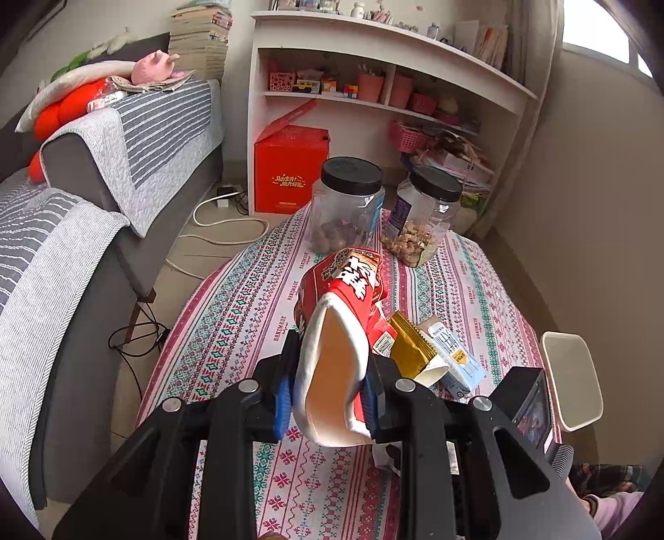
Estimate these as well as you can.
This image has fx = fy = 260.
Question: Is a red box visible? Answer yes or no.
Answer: Yes.

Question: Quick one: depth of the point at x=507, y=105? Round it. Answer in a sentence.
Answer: I'd estimate 62 cm.

